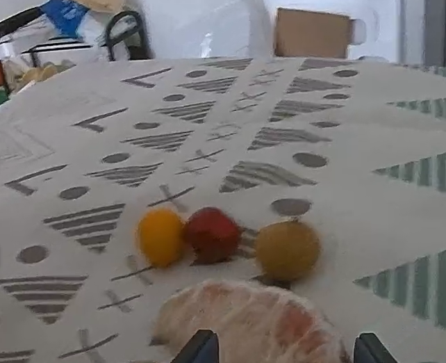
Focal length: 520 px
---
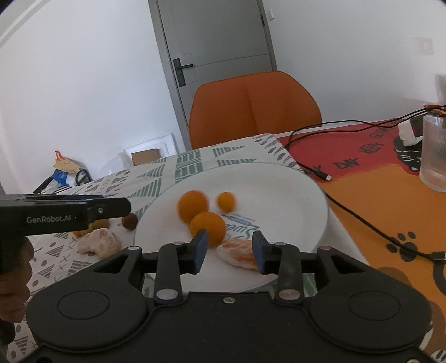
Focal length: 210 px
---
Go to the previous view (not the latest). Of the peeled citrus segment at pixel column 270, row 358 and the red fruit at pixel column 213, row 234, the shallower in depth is the peeled citrus segment.
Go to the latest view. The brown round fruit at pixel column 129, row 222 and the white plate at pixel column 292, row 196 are 22cm apart.
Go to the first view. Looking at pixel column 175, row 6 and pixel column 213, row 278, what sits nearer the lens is pixel column 213, row 278.
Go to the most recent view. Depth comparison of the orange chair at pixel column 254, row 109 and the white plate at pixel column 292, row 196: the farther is the orange chair.
